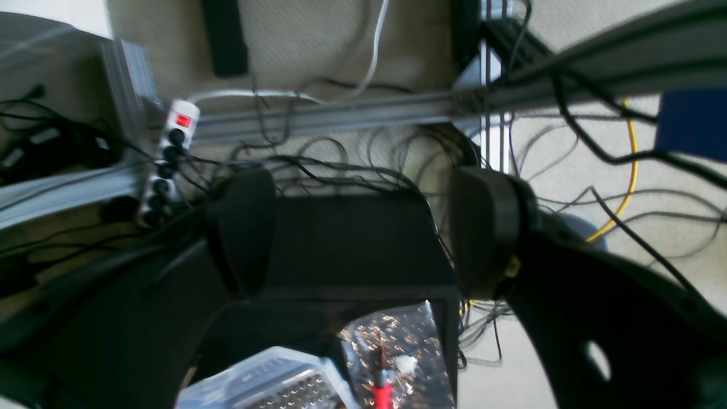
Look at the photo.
Locate a power strip and estimate the distance from the camera (mm). Answer in JSON.
=> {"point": [167, 162], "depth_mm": 694}
How far does the spot at (393, 217) lie from the point of view of this shot, in mm? Answer in JSON.
=> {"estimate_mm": 533}
